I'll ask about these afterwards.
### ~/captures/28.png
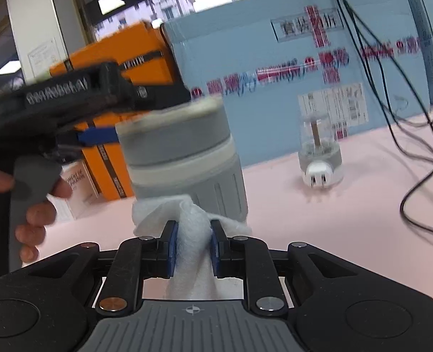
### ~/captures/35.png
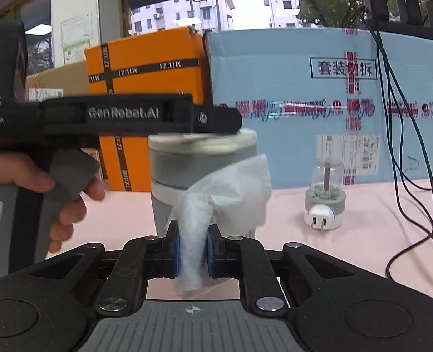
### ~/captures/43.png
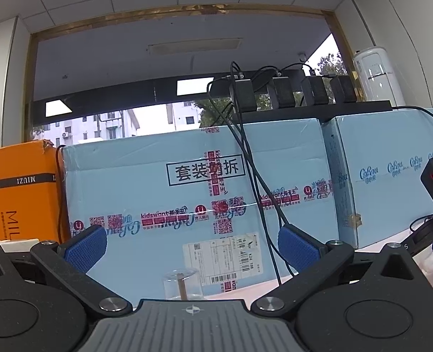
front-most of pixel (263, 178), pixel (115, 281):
Pixel (115, 281)
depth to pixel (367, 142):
528 mm
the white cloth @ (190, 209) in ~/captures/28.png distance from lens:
124 mm
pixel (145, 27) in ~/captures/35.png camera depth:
3389 mm
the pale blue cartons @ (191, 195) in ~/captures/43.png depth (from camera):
441 mm
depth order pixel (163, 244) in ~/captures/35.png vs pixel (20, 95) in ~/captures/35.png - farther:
Pixel (20, 95) in ~/captures/35.png
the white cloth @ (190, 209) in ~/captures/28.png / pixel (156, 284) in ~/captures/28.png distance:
159 mm
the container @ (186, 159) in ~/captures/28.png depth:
159 mm
